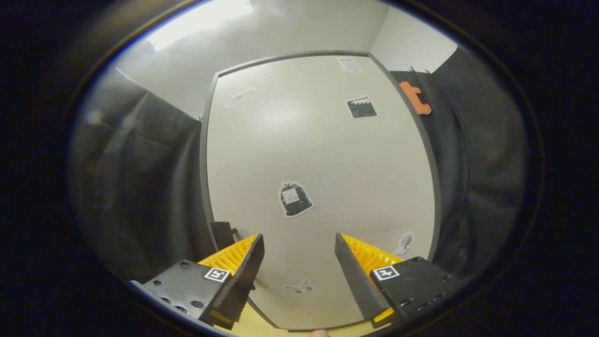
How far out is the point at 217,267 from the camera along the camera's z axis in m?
0.075

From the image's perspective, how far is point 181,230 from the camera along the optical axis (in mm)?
424

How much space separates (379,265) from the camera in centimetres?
7.9

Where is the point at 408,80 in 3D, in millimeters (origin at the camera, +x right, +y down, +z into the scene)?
(688, -711, 629)

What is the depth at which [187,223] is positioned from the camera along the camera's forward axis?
45.5 centimetres

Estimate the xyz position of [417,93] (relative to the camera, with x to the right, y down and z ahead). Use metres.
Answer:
(0.697, -0.568, 0.610)

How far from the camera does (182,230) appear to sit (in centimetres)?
42.8

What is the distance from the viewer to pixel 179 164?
0.504 m

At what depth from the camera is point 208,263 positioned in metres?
0.077

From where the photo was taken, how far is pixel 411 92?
24.64 inches
